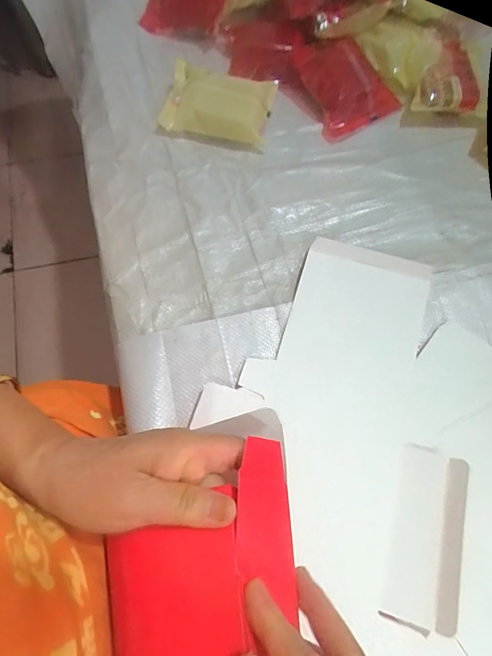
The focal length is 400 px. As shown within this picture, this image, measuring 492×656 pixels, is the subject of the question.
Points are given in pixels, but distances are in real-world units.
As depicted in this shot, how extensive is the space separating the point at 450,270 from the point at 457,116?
0.669 ft

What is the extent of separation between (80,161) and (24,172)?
0.937ft

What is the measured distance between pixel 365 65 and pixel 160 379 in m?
0.445

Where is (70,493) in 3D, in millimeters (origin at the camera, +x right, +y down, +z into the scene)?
(-98, 92, 221)

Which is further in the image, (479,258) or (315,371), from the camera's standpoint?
(479,258)

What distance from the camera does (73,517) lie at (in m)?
0.217

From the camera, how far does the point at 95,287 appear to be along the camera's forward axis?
121.9 centimetres

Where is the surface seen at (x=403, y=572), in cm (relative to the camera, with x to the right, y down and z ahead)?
(12.2, 19.0, 30.8)

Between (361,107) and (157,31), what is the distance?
0.294 m

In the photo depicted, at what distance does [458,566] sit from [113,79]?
0.608 meters

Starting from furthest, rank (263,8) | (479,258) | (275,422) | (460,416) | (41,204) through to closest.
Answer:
(41,204)
(263,8)
(479,258)
(460,416)
(275,422)

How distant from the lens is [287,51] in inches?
17.97

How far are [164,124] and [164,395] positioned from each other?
0.315 m

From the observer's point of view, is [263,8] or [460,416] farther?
[263,8]

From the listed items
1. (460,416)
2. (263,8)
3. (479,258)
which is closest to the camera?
(460,416)

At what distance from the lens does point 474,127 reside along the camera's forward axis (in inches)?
18.62

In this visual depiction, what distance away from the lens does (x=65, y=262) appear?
120.7cm

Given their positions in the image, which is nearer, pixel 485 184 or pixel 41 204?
pixel 485 184

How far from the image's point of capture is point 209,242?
16.85 inches

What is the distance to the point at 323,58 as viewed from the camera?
47.2 centimetres

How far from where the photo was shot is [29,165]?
1361mm

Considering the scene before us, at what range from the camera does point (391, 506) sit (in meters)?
0.328

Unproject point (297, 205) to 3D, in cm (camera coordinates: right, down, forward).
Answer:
(5.8, -13.6, 44.3)
